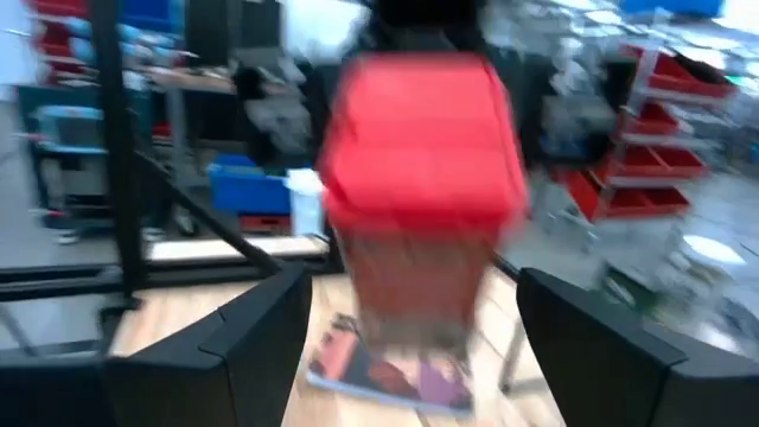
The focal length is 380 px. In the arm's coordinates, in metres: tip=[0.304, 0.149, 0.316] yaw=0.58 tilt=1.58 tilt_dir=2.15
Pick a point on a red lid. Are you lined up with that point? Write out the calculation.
Red lid: at (441, 119)
Going straight down, the gripper lands: below the picture
Offset right in the picture ≈ 0.003 m
Offset up in the picture ≈ 0.009 m
Picture right, in the arm's axes = (cos(yaw), sin(yaw)) = (cos(0.58), sin(0.58)) = (0.836, 0.548)
Picture up, in the arm's axes = (-sin(yaw), cos(yaw)) = (-0.548, 0.836)
Move = offset right · picture right + offset up · picture up = 0.003 · (0.836, 0.548) + 0.009 · (-0.548, 0.836) = (-0.002, 0.009) m
Goal = tip + move = (0.304, 0.149) + (-0.002, 0.009) = (0.302, 0.158) m
Distance to move = √((-0.002)² + 0.009²) = 0.009 m
Lined up (within 0.02 m)? 0.009 < 0.02, so yes
